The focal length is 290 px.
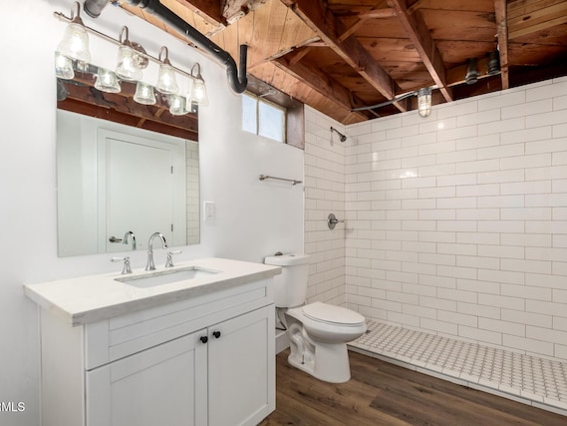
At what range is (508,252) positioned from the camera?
99.7 inches

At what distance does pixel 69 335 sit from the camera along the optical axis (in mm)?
989

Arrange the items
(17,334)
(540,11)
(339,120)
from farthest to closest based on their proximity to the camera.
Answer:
1. (339,120)
2. (540,11)
3. (17,334)

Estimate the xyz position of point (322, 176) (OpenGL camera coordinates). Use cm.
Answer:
(39, 38, -302)

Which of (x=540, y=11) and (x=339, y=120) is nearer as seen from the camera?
(x=540, y=11)

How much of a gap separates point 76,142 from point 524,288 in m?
3.29

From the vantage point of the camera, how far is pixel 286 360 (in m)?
2.37

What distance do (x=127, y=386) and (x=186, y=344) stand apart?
25 cm

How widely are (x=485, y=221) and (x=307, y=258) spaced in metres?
1.62

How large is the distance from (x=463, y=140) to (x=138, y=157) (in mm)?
2710

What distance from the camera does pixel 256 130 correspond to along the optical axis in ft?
8.10

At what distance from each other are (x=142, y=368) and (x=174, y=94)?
139 centimetres

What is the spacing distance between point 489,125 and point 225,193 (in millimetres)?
2347

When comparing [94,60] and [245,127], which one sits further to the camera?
[245,127]

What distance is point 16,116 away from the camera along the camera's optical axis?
1.17m

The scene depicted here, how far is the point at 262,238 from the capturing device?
7.64ft

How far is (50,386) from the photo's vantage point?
3.70 feet

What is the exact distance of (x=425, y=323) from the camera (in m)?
2.91

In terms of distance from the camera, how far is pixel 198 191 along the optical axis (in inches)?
72.4

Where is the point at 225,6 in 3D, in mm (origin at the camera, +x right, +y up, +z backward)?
(-303, 1075, -1518)

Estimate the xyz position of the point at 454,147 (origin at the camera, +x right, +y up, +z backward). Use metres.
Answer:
(1.58, 0.61, -2.77)

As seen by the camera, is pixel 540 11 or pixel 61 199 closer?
pixel 61 199

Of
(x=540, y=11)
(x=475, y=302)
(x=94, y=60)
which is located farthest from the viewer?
(x=475, y=302)
